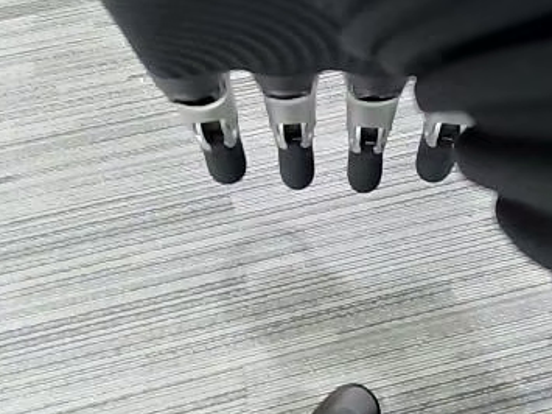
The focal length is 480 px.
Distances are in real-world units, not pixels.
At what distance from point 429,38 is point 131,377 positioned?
2.025 ft

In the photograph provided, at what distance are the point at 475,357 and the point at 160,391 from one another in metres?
0.37

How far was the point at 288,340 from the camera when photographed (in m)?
0.59

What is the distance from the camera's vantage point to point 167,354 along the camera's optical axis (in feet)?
2.01

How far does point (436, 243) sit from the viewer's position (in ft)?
1.96

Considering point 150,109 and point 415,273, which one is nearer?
point 415,273

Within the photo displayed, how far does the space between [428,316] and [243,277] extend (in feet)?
0.76

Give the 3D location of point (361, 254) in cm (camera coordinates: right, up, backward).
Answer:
(10.9, -6.0, -60.8)

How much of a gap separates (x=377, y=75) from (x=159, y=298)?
577 millimetres

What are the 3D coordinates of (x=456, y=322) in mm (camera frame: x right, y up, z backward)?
(218, -141, -569)

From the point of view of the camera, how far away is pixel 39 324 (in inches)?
25.51

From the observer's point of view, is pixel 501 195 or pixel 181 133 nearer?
pixel 501 195

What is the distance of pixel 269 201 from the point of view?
0.65 meters

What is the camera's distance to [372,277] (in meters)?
0.60

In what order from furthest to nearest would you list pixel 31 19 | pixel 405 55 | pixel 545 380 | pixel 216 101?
pixel 31 19
pixel 545 380
pixel 216 101
pixel 405 55

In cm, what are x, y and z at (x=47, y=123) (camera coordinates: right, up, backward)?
(-30.7, 11.6, -72.7)

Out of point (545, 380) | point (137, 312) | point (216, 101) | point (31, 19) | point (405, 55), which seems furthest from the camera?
point (31, 19)

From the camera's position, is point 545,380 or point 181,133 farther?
point 181,133

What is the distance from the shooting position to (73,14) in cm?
77.4

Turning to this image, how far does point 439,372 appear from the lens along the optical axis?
559mm

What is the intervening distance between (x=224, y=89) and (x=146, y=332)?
532 mm

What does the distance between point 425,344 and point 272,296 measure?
19.3 centimetres

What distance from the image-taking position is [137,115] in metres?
0.71
